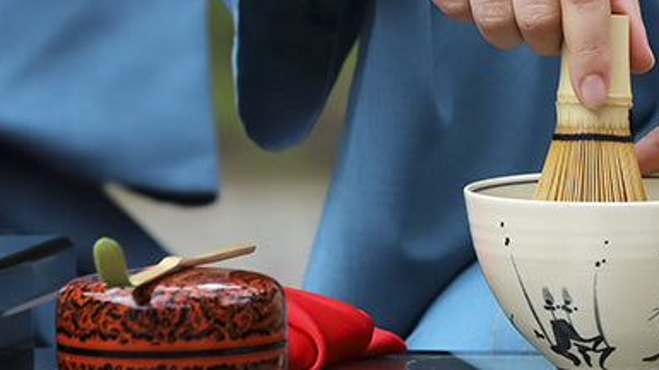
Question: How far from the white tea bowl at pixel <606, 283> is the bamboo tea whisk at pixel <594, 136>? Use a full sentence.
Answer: Going straight from the bamboo tea whisk at pixel <594, 136> to the white tea bowl at pixel <606, 283> covers 0.069 m.

